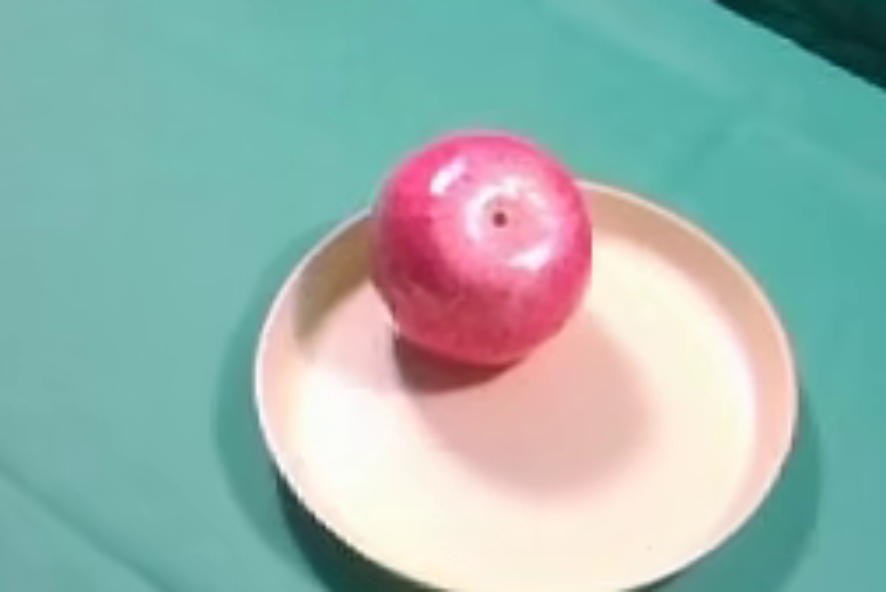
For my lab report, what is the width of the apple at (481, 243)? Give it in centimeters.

7.0 cm

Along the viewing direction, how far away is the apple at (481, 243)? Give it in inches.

21.4 in

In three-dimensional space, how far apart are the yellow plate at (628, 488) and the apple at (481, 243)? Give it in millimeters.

99 mm

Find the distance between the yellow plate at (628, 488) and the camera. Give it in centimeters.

57.6 cm

